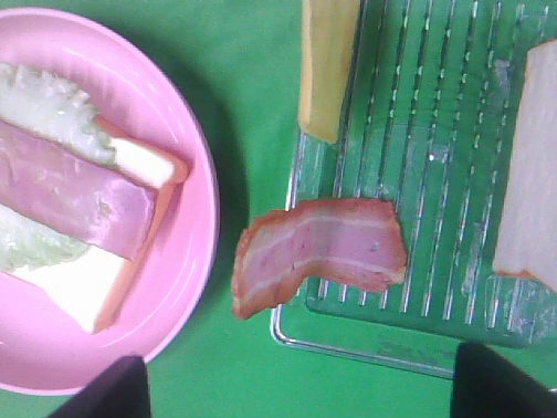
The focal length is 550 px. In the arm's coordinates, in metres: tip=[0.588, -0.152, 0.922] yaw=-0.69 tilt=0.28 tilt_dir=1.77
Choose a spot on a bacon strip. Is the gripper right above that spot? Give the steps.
Bacon strip: at (344, 240)
Spot straight below the gripper: (357, 245)
Error right in the picture ≈ -0.007 m
Error up in the picture ≈ 0.002 m
Picture right, in the arm's axes = (cos(yaw), sin(yaw)) = (cos(-0.69), sin(-0.69)) = (0.771, -0.637)
Picture up, in the arm's axes = (-sin(yaw), cos(yaw)) = (0.637, 0.771)
Move = error right × picture right + error up × picture up = -0.007 × (0.771, -0.637) + 0.002 × (0.637, 0.771) = (-0.004, 0.006) m
Goal = tip + move = (0.588, -0.152) + (-0.004, 0.006) = (0.584, -0.146) m
Length of the move = √((-0.004)² + 0.006²) = 0.007 m
Lined up (within 0.02 m)? 0.007 < 0.02, so yes
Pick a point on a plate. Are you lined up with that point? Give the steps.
Plate: at (2, 332)
Spot straight below the gripper: (357, 245)
Error right in the picture ≈ -0.210 m
Error up in the picture ≈ -0.062 m
Picture right, in the arm's axes = (cos(yaw), sin(yaw)) = (cos(-0.69), sin(-0.69)) = (0.771, -0.637)
Picture up, in the arm's axes = (-sin(yaw), cos(yaw)) = (0.637, 0.771)
Move = error right × picture right + error up × picture up = -0.210 × (0.771, -0.637) + (-0.062) × (0.637, 0.771) = (-0.201, 0.086) m
Goal = tip + move = (0.588, -0.152) + (-0.201, 0.086) = (0.387, -0.066) m
Length of the move = √((-0.201)² + 0.086²) = 0.219 m
Lined up (within 0.02 m)? 0.219 ≥ 0.02, so no
